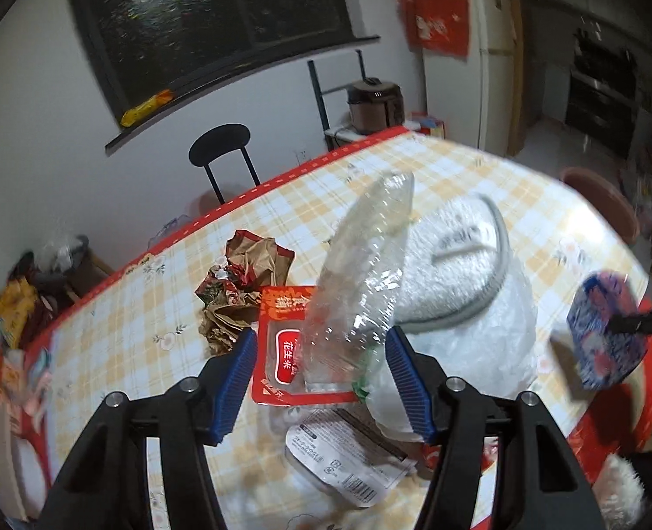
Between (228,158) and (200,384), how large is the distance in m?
1.33

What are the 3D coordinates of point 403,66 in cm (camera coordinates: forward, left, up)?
(141.3, -53.2, 134.7)

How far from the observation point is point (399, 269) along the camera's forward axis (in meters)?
0.16

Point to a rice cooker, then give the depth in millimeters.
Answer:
(376, 106), 1087 millimeters

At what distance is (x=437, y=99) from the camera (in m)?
1.45

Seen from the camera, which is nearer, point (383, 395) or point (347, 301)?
point (383, 395)

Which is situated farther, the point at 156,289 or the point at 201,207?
the point at 201,207

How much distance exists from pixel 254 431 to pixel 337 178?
436 mm

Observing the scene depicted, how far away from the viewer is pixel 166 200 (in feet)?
3.61

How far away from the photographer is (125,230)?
3.359 ft

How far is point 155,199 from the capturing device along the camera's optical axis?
1.06 metres

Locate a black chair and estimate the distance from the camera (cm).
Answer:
[221, 148], 88.2 cm

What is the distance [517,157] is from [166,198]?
241.8 centimetres

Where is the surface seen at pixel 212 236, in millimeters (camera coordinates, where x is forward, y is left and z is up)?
(465, 209, 53)

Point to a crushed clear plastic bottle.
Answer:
(360,274)

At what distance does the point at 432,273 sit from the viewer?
14.2 centimetres

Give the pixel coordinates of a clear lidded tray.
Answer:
(347, 462)

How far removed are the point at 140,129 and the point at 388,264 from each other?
121.8 centimetres

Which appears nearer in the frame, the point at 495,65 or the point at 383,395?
the point at 383,395

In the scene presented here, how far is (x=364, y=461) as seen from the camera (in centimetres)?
17.5

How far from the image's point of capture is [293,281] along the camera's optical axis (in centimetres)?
35.8

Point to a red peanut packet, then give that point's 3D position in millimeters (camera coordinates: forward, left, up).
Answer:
(280, 349), at (215, 38, -70)
